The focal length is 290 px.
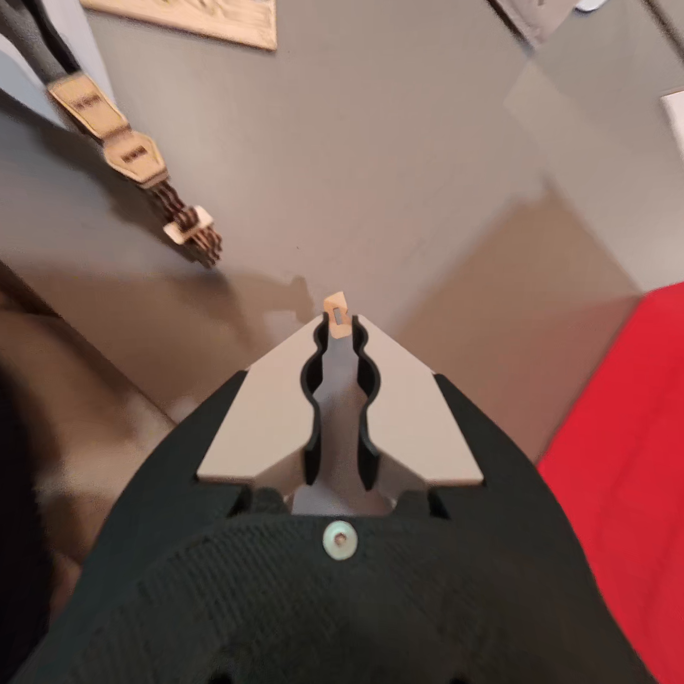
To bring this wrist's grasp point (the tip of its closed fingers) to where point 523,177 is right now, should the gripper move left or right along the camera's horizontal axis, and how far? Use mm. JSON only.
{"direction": "right", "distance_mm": 144}

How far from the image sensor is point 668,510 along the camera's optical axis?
0.420ft

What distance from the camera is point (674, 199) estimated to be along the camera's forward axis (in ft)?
0.907

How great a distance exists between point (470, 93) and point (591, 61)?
0.504ft

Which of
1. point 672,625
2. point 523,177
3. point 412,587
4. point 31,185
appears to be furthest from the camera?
point 523,177

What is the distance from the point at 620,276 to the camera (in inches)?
9.64

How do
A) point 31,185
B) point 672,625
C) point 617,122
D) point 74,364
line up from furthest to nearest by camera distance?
point 617,122, point 74,364, point 31,185, point 672,625

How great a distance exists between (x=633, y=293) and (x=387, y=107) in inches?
10.04

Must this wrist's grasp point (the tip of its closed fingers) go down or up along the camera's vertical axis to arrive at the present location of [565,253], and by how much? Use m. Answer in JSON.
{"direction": "up", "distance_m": 0.057}

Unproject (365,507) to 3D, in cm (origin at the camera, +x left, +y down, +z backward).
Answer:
(-1.3, 9.6, -16.6)

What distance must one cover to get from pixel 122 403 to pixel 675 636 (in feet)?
0.982

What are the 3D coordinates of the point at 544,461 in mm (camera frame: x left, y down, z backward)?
(-140, 82, -198)

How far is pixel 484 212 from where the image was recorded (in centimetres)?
21.4

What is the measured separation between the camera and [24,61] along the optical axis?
100 mm

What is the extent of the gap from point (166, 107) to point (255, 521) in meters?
0.214

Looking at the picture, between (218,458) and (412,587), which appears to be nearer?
(412,587)

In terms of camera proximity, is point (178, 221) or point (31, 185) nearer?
point (178, 221)

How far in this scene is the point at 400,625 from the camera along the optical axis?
0.041m

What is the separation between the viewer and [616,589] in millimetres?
122

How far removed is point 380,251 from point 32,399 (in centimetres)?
24.9

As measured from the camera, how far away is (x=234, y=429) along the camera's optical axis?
0.244ft

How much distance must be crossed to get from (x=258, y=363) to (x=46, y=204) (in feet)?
0.472

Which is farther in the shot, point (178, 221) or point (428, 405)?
point (178, 221)

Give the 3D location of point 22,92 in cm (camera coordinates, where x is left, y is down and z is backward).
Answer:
(11.7, -9.1, -10.5)

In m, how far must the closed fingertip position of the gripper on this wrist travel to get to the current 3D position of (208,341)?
0.072

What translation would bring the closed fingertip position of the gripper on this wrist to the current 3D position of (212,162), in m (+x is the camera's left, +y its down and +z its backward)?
(0.074, -0.088, -0.012)

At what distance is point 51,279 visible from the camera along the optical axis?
137mm
